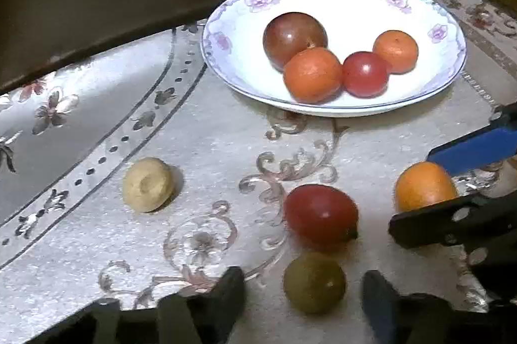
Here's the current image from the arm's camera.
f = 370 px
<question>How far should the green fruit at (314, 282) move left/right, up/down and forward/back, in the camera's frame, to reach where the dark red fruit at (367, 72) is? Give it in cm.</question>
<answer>right by 3.4 cm, up by 10.5 cm, forward by 6.6 cm</answer>
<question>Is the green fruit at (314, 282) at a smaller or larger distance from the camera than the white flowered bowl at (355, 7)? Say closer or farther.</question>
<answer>closer</answer>
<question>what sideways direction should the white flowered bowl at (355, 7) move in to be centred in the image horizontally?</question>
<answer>left</answer>
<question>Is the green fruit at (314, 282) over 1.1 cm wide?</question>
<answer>yes</answer>
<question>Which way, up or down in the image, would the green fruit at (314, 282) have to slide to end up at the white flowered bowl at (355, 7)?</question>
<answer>up</answer>
